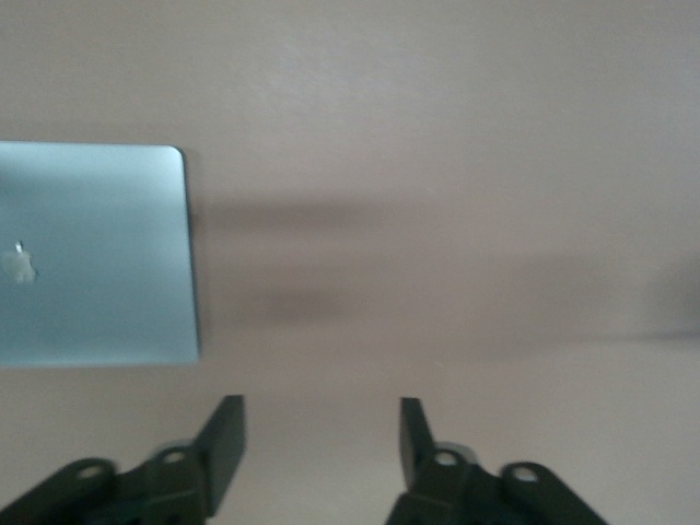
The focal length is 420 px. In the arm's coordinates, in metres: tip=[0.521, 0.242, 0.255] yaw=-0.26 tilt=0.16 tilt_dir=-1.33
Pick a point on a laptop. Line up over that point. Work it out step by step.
Laptop: pixel (98, 287)
Going straight down, the gripper lands at: (317, 257)
Offset right in the image ≈ -0.207 m
Offset up in the image ≈ -0.020 m
Image right, in the arm's axes = (cos(yaw), sin(yaw)) = (cos(-0.26), sin(-0.26)) = (0.966, -0.257)
Image up, in the arm's axes = (-sin(yaw), cos(yaw)) = (0.257, 0.966)
Move = offset right · image right + offset up · image up = -0.207 · (0.966, -0.257) + (-0.020) · (0.257, 0.966) = (-0.205, 0.034) m
New position = tip + move = (0.521, 0.242) + (-0.205, 0.034) = (0.316, 0.276) m
Length of the move = √((-0.205)² + 0.034²) = 0.208 m
Lined up before moving (within 0.02 m)? 0.208 ≥ 0.02, so no
